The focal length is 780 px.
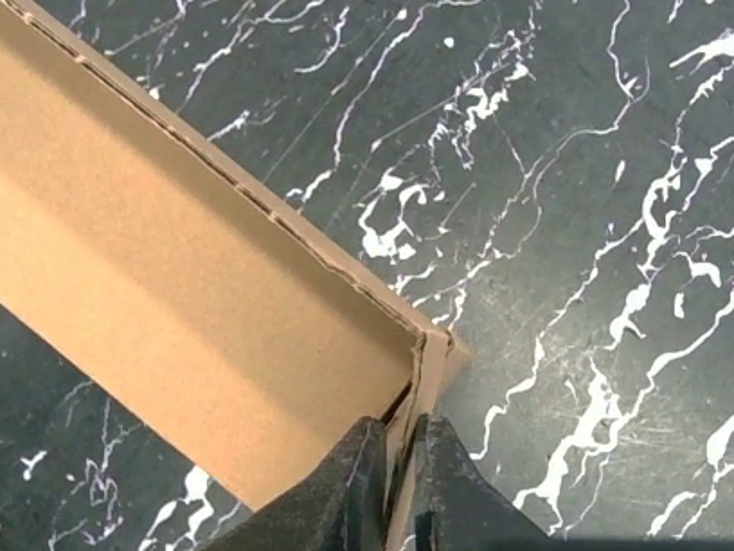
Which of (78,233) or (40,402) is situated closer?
(78,233)

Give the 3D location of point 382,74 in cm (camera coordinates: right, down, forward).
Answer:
(0.8, -9.6, 38.5)

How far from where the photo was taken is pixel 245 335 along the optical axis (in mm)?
185

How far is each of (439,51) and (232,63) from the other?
0.330 feet

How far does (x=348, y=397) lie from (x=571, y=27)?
0.266 meters

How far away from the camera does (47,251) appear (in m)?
0.196

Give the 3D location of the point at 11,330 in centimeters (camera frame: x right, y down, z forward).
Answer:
(-17.0, 2.7, 38.9)

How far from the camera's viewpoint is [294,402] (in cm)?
18.2

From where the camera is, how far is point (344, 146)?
0.382 m

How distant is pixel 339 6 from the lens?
0.393 metres

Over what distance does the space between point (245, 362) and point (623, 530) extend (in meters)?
0.232

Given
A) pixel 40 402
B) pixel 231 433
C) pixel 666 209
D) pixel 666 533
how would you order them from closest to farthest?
1. pixel 231 433
2. pixel 666 533
3. pixel 666 209
4. pixel 40 402

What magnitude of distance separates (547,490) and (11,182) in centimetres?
25.4

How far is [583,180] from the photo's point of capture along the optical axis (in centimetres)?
36.5

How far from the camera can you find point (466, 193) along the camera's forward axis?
371mm

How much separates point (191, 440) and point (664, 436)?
0.783ft

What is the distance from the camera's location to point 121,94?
19.6 cm

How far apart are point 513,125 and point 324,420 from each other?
234mm

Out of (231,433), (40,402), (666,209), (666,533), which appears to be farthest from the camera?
(40,402)

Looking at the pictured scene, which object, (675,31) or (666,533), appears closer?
(666,533)

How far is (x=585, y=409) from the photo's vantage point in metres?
0.349

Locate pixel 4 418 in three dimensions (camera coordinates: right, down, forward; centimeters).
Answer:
(-17.2, 6.9, 38.3)

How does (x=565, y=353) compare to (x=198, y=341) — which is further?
(x=565, y=353)
